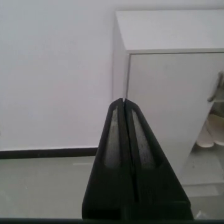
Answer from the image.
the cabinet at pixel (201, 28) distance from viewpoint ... 51 cm.
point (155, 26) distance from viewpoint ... 52 cm.
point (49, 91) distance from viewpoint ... 82 cm.
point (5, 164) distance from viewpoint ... 107 cm.
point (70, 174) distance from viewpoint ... 104 cm.
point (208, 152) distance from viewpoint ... 99 cm.
